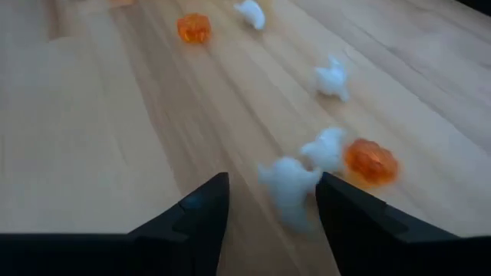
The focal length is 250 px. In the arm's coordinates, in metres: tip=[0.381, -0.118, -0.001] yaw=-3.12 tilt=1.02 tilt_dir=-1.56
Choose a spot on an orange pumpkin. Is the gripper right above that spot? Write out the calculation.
Orange pumpkin: at (370, 160)
Where the gripper would land: (271, 187)
Offset right in the image ≈ 0.043 m
Offset up in the image ≈ 0.008 m
Image right, in the arm's axes = (cos(yaw), sin(yaw)) = (cos(-3.12), sin(-3.12)) = (-1.000, -0.022)
Image up, in the arm's axes = (-sin(yaw), cos(yaw)) = (0.022, -1.000)
Move = offset right × image right + offset up × image up = 0.043 × (-1.000, -0.022) + 0.008 × (0.022, -1.000) = (-0.043, -0.009) m
Goal = tip + move = (0.381, -0.118) + (-0.043, -0.009) = (0.338, -0.127) m
Distance to move = √((-0.043)² + (-0.009)²) = 0.044 m
Lined up (within 0.02 m)? 0.044 ≥ 0.02, so no
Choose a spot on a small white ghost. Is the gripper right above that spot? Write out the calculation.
Small white ghost: at (288, 184)
Where the gripper would land: (271, 187)
Offset right in the image ≈ 0.007 m
Offset up in the image ≈ 0.001 m
Image right, in the arm's axes = (cos(yaw), sin(yaw)) = (cos(-3.12), sin(-3.12)) = (-1.000, -0.022)
Image up, in the arm's axes = (-sin(yaw), cos(yaw)) = (0.022, -1.000)
Move = offset right × image right + offset up × image up = 0.007 × (-1.000, -0.022) + 0.001 × (0.022, -1.000) = (-0.007, -0.001) m
Goal = tip + move = (0.381, -0.118) + (-0.007, -0.001) = (0.374, -0.119) m
Distance to move = √((-0.007)² + (-0.001)²) = 0.007 m
Lined up (within 0.02 m)? 0.007 < 0.02, so yes
